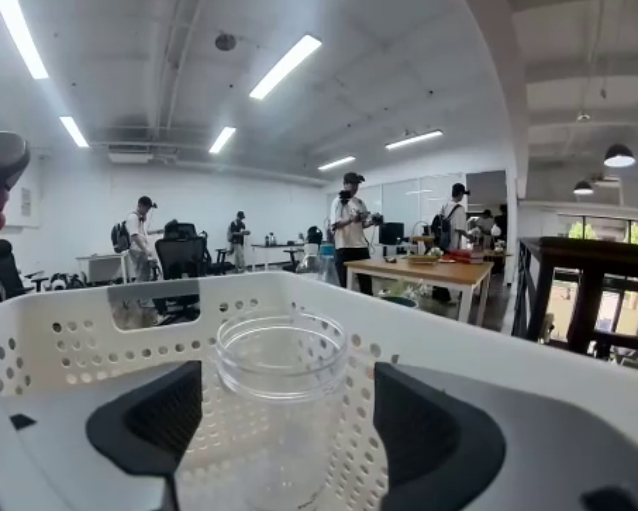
> what is distance of the spot at x=445, y=314 to the camera
(Unit: m)
2.61
> For my depth test, please say which of the spot at x=344, y=142 and the spot at x=111, y=154 is the farther object.
spot at x=344, y=142
> What's the camera's distance to the spot at x=249, y=89, in m?
3.09
> Depth to the spot at x=241, y=179, please. (Unit: m)
5.36
> Camera distance of the spot at x=348, y=109, in m?
4.08
> What's the depth to the spot at x=230, y=69, in m?
2.48
> Could you tell me how far apart the spot at x=241, y=179 and the spot at x=230, y=69 really are, in m?
3.09
